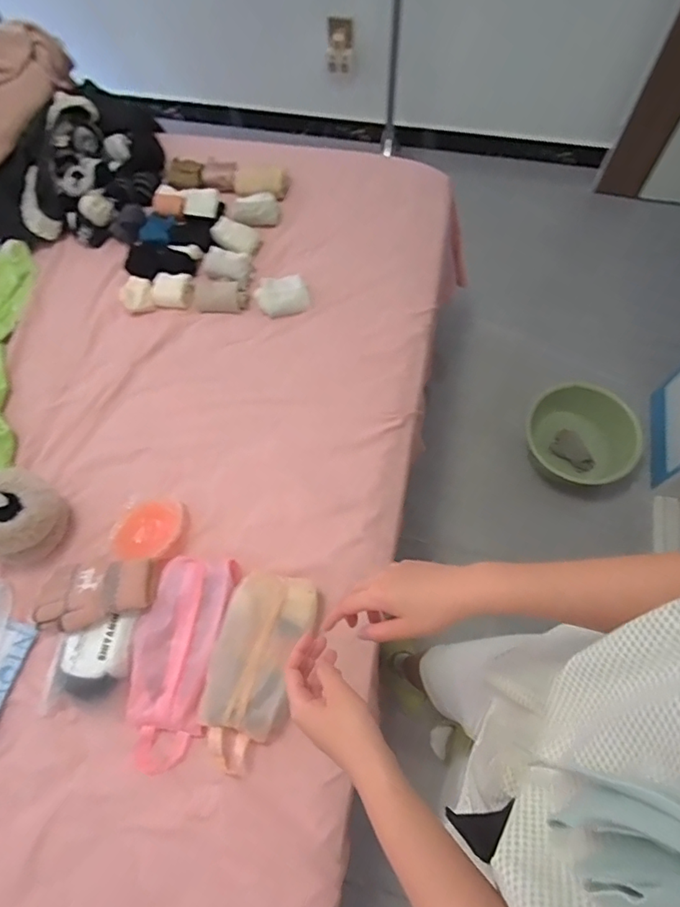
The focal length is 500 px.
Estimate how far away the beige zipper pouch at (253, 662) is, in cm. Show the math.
Edge pixels: (297, 577), (228, 775)
Real span ≈ 30.6 cm
Span in pixels = √((297 − 228)² + (775 − 577)²) = 210 px
Depth = focal length × real span / span in pixels = 500 × 30.6 / 210 = 72.9 cm
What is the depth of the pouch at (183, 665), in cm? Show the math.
Edge pixels: (197, 559), (145, 772)
Real span ≈ 33.4 cm
Span in pixels = √((197 − 145)² + (772 − 559)²) = 219 px
Depth = focal length × real span / span in pixels = 500 × 33.4 / 219 = 76.3 cm
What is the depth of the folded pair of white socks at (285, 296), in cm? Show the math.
Edge pixels: (252, 296), (310, 296)
Real span ≈ 11.7 cm
Span in pixels = 310 − 252 = 58 px
Depth = focal length × real span / span in pixels = 500 × 11.7 / 58 = 100.9 cm
